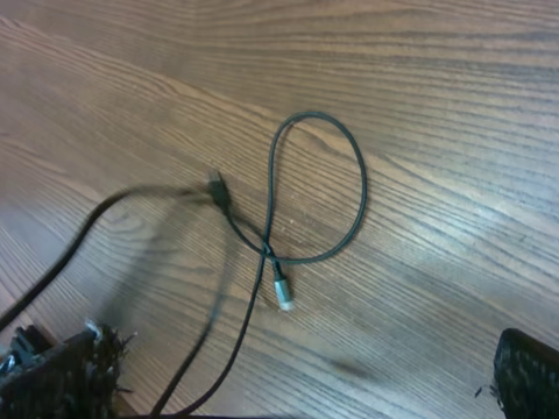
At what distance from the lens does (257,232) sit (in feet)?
1.18

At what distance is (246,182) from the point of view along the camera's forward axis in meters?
0.37

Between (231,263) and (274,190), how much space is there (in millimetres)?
83

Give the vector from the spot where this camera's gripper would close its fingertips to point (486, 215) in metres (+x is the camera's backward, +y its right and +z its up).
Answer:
(-0.163, 0.140, 0.030)

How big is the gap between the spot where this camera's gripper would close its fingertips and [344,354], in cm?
23.1

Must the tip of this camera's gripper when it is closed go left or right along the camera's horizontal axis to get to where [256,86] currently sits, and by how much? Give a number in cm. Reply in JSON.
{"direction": "left", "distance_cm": 3.0}

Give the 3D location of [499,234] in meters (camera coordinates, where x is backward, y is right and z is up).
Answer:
(-0.253, 0.155, -0.018)

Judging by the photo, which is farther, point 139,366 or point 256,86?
point 139,366

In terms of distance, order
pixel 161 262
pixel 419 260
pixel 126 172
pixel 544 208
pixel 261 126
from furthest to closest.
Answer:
1. pixel 126 172
2. pixel 161 262
3. pixel 261 126
4. pixel 419 260
5. pixel 544 208

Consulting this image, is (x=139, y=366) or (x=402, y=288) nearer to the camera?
(x=402, y=288)

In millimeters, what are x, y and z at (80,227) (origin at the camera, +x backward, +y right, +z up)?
(-497, -248, -23)

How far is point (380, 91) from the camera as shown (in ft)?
1.01

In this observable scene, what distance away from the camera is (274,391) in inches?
13.22

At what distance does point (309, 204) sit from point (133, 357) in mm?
268

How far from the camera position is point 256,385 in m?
0.35

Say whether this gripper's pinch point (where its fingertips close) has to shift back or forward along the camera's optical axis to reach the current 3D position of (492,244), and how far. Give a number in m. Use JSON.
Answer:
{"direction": "forward", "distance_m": 0.160}

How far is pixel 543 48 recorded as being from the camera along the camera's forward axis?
0.25 metres

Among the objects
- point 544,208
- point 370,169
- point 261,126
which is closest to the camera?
point 544,208

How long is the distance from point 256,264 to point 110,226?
0.705 ft

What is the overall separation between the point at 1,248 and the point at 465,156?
0.64m

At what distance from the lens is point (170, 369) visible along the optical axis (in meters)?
0.40

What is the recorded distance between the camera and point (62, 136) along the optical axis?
21.09 inches

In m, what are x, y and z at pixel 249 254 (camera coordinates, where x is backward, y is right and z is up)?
(-0.361, -0.027, -0.042)

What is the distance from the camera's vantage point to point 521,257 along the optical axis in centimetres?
24.5

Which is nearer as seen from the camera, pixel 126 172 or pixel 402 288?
pixel 402 288

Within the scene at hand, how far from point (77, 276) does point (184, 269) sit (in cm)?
18.0

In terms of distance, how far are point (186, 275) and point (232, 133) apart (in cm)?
15.3
